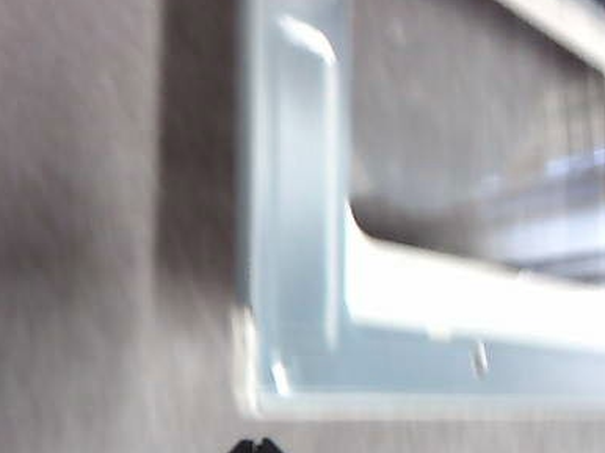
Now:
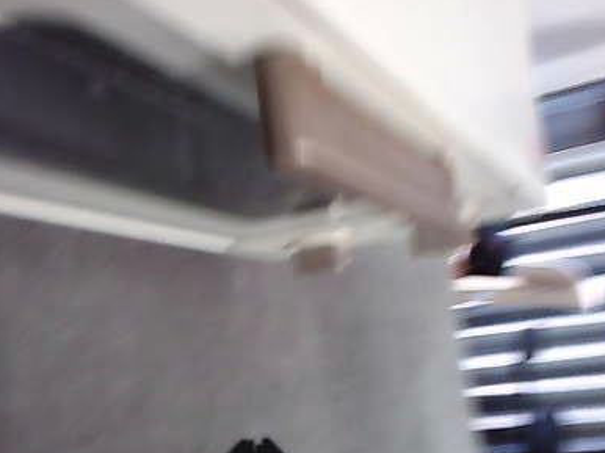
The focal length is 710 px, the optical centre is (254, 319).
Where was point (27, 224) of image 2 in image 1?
[500, 21]
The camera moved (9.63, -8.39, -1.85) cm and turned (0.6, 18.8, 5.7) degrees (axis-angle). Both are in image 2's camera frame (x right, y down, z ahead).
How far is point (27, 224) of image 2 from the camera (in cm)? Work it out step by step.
Same point in image 1: (500, 21)
Lens distortion: small
Corrected for the turn = (500, 21) rotated by (-0.6, -18.8, -5.7) degrees = (229, 34)
Parallax in x = 229 - 27 = 202 px
Pixels from centre = 229 - 254 = -25 px
Depth = (focal length * move right - pixels from centre * move ahead) / parallax = (710 * 9.63 - (-25) * (-1.85)) / 202 = (6837.3 - 46.25) / 202 = 6791.05 / 202 = 33.6 cm
